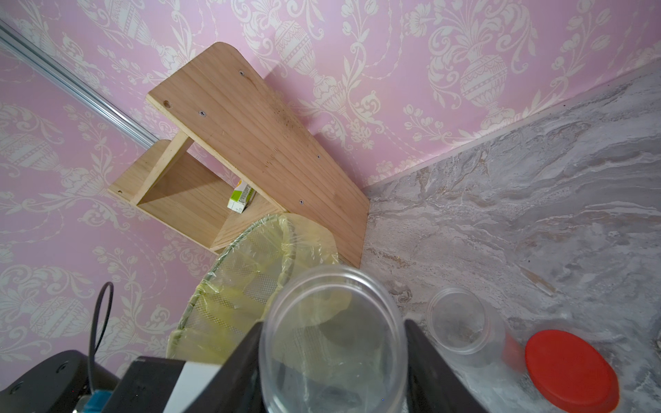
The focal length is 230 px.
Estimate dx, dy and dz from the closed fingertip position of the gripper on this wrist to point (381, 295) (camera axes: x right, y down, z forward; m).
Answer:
(0.020, -0.015, 0.002)

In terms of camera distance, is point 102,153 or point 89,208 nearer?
point 89,208

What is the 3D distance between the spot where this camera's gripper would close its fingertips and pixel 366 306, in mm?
18

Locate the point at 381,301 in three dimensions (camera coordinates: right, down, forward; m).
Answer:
(0.021, 0.038, 0.095)

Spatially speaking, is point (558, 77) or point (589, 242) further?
point (558, 77)

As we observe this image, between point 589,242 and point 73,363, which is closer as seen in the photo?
point 73,363

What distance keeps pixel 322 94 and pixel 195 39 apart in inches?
12.04

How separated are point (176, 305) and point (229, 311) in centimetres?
47.3

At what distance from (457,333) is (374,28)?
483mm

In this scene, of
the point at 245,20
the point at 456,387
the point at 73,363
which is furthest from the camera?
the point at 245,20

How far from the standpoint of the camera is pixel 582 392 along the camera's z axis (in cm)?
22.7

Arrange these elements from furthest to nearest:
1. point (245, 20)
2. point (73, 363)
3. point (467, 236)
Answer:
1. point (245, 20)
2. point (467, 236)
3. point (73, 363)

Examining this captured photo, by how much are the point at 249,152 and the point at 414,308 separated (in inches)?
15.12

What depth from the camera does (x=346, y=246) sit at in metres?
0.53

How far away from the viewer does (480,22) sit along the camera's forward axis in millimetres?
404

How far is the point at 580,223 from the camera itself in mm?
324

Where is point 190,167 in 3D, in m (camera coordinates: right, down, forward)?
(-0.422, -0.099, 0.694)

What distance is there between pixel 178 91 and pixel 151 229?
57.0 centimetres

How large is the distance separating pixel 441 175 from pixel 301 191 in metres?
0.33

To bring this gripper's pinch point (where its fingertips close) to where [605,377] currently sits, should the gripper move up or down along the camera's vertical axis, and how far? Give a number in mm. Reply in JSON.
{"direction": "down", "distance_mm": 107}

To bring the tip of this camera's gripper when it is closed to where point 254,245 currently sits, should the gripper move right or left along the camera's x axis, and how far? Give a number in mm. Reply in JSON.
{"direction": "left", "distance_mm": 130}

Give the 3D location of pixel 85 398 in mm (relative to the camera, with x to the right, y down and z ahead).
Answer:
(-151, 112, 143)

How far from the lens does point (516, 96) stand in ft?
1.56

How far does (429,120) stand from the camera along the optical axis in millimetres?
547

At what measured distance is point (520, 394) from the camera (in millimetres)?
273

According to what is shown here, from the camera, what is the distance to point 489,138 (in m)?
0.52

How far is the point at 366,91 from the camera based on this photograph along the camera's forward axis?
20.79 inches
